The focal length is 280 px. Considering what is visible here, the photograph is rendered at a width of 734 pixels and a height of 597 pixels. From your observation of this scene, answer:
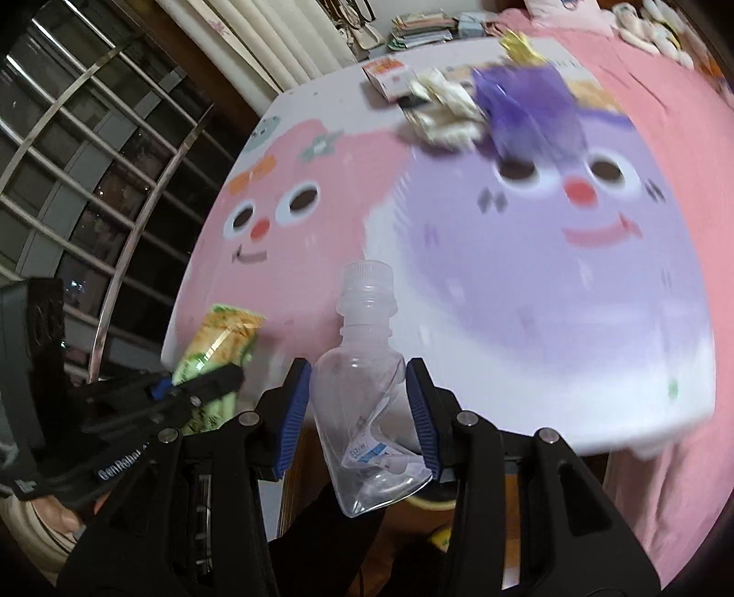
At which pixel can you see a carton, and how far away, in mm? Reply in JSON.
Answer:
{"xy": [390, 77], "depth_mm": 306}

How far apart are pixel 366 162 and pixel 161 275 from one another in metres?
0.619

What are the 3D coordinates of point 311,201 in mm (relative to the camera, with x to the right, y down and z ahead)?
(-61, -104, 329)

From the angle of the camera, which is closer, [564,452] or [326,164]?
[564,452]

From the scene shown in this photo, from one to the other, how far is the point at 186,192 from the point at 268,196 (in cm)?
47.3

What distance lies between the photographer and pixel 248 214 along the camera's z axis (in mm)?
379

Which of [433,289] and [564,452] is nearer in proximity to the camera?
[564,452]

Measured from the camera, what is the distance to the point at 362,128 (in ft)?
1.166

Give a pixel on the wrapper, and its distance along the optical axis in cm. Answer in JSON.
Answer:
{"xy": [215, 348], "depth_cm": 17.8}

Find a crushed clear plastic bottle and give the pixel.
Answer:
[364,367]

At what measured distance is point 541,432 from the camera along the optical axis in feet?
0.211

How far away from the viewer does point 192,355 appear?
0.564 ft

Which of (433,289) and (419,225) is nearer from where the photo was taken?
(433,289)

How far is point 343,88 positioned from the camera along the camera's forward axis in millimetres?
447

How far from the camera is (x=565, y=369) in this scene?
0.153 m

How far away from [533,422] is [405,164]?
277mm

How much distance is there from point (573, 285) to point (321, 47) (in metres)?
0.945

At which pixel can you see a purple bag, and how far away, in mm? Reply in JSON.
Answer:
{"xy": [527, 101], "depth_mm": 180}

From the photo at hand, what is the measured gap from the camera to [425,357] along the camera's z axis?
0.202 metres

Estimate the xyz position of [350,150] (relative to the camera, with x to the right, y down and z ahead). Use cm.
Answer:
(-1.5, -18.1, 34.2)

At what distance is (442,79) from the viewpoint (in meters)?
0.238

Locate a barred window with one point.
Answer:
(92, 152)
